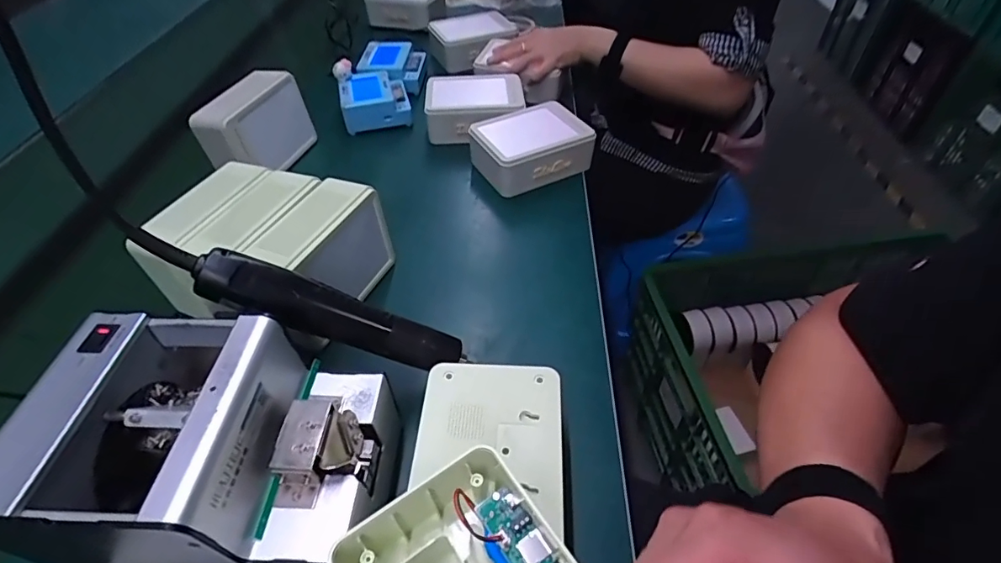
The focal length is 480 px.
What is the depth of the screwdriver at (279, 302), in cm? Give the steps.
Edge pixels: (129, 238), (460, 352)
Actual size across the line of sight ≈ 26.0 cm
Apparent size = √((460 - 129)² + (352 - 238)²) = 350 px
Depth = focal length · actual size / apparent size = 480 · 26.0 / 350 = 35.7 cm
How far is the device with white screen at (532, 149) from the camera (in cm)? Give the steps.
Edge pixels: (473, 165), (594, 130)
Actual size across the line of sight ≈ 16.9 cm
Apparent size = √((594 - 473)² + (165 - 130)²) = 126 px
Depth = focal length · actual size / apparent size = 480 · 16.9 / 126 = 64.4 cm
